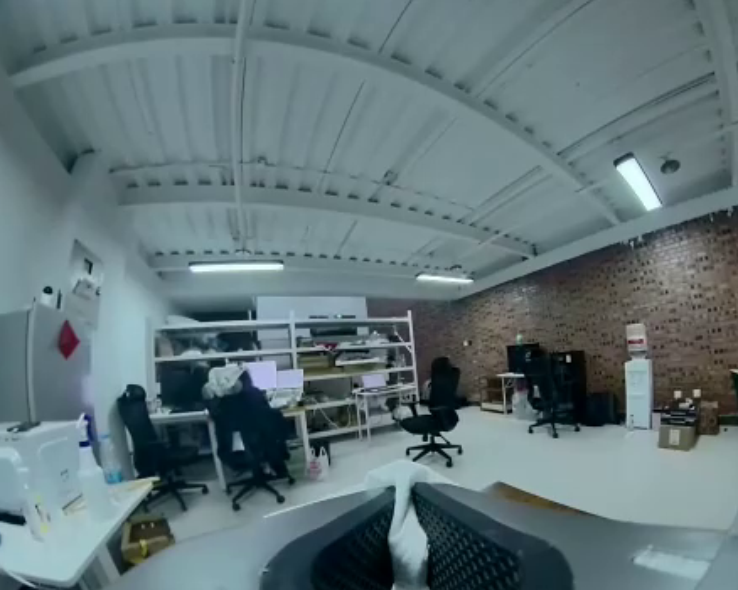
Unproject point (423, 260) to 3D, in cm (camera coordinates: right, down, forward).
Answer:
(94.2, -62.1, 440.6)

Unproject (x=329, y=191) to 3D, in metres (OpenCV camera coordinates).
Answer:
(-0.403, -1.052, 2.568)

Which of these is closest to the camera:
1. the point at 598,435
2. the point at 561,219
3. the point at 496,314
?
the point at 598,435

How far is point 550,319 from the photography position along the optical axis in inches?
133.44

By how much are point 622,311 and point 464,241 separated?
2426mm

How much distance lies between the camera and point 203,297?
150.33 inches

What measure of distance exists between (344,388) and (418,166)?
10.593 feet

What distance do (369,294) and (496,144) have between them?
3.249 m

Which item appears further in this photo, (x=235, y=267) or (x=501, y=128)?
(x=235, y=267)

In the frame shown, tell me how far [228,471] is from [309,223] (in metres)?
2.895

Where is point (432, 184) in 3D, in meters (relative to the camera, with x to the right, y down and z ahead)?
(0.614, -1.139, 2.510)

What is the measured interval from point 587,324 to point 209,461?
547.6cm

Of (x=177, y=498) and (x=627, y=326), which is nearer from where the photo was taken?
(x=177, y=498)

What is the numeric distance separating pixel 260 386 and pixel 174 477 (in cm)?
133.6

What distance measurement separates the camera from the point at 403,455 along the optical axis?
2445mm

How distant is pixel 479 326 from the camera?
15.607ft

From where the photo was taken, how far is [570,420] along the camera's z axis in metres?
2.447

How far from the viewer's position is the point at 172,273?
3.493 meters

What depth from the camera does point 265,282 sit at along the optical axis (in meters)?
4.033

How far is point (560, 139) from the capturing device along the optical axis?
5.681ft

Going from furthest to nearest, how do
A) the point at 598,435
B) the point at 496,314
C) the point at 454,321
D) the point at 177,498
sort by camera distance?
the point at 454,321
the point at 496,314
the point at 598,435
the point at 177,498

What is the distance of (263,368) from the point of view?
284.9 cm

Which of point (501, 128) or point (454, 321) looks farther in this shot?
point (454, 321)
